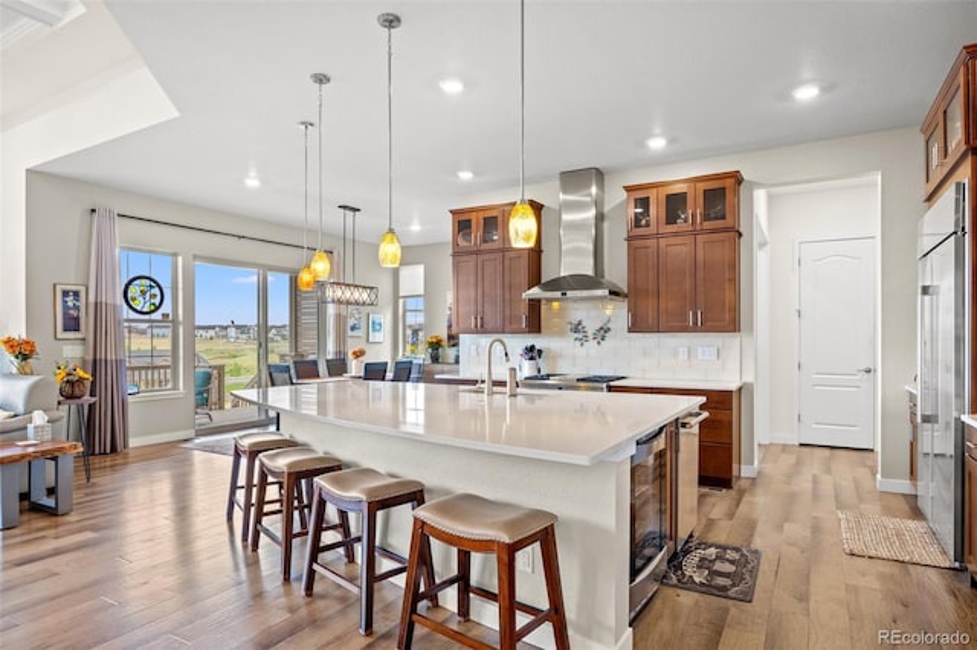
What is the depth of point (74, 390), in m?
4.879
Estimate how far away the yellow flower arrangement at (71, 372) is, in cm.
490.2
